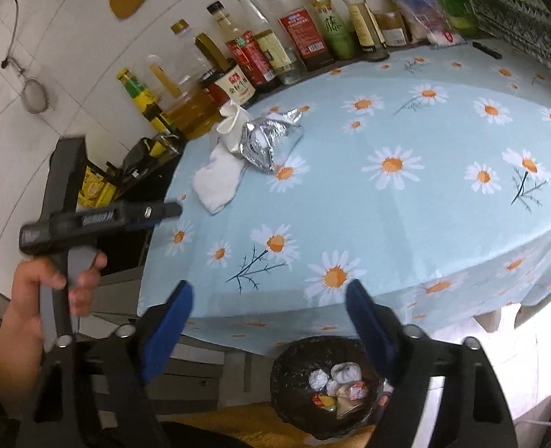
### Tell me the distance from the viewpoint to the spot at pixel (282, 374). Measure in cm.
approx. 47.4 centimetres

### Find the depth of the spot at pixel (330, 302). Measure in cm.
approx. 18.6 centimetres

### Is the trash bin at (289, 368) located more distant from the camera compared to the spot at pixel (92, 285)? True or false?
true

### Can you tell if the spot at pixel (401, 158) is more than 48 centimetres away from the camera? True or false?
false

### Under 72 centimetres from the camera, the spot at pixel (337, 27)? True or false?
true

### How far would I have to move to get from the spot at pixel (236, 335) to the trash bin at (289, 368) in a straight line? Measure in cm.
approx. 21.1 centimetres

